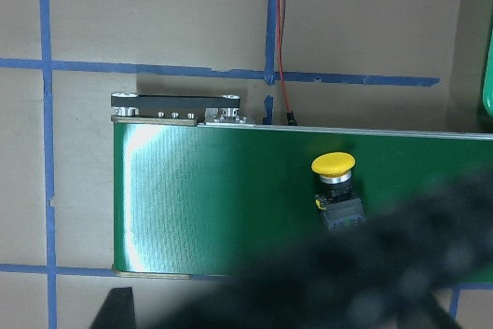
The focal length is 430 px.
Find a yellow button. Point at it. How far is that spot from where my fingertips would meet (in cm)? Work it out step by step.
Where the fingertips would meet: pixel (261, 294), depth ≈ 16.0 cm
Yellow button: pixel (332, 165), depth ≈ 40.2 cm
Forward = object depth - fingertip depth = 40.2 - 16.0 = 24.2 cm
Right of the fingertips ≈ 8.4 cm
Down from the fingertips ≈ -3.4 cm
Total distance = √(forward² + right² + down²) = √(24.2² + 8.4² + (-3.4)²) = 25.8 cm
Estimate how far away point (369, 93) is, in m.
0.474
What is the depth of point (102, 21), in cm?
45.7
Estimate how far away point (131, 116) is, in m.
0.407
